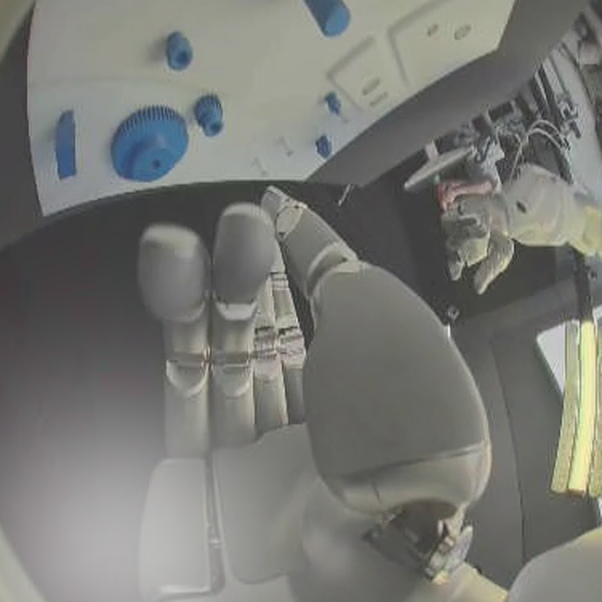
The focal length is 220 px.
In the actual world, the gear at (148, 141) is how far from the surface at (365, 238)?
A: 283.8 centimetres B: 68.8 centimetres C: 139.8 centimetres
C
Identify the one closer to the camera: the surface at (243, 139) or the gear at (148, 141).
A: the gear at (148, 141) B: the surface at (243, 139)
A
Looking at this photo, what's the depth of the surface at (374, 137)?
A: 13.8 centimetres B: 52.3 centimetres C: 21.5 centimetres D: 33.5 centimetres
D
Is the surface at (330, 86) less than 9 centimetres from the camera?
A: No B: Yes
A
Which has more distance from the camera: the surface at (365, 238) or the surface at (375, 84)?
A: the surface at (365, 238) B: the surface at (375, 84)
A
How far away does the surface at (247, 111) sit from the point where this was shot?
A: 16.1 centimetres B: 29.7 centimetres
A
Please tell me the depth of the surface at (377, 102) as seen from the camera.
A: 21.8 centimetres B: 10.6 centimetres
A
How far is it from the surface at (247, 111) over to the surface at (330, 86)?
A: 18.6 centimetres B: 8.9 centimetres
B
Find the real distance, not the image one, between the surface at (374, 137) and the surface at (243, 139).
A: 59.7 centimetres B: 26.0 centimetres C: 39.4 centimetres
B
